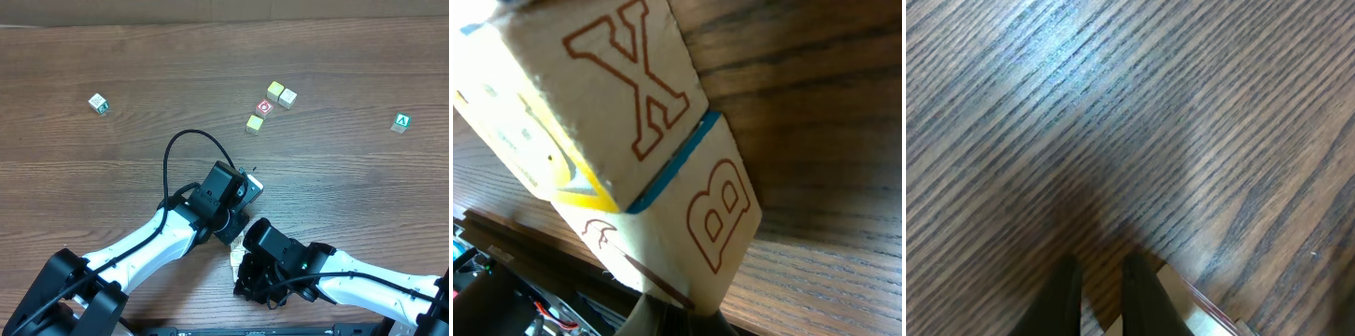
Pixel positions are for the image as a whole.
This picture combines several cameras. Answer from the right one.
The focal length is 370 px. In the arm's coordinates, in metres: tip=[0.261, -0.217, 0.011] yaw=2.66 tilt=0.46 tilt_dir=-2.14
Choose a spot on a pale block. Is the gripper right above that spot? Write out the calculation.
Pale block: pixel (1210, 319)
Going straight down, the gripper lands at: (1091, 250)
Offset right in the image ≈ 0.035 m
Offset up in the image ≈ -0.018 m
Image right, in the arm's axes = (cos(yaw), sin(yaw)) = (cos(2.66), sin(2.66)) = (-0.886, 0.463)
Image up, in the arm's axes = (-sin(yaw), cos(yaw)) = (-0.463, -0.886)
Move = offset right × image right + offset up × image up = 0.035 × (-0.886, 0.463) + (-0.018) × (-0.463, -0.886) = (-0.023, 0.032) m
Target = tip + move = (0.261, -0.217) + (-0.023, 0.032) = (0.238, -0.185) m
Distance to move = √((-0.023)² + 0.032²) = 0.039 m
Lined up (within 0.02 m)? 0.039 ≥ 0.02, so no
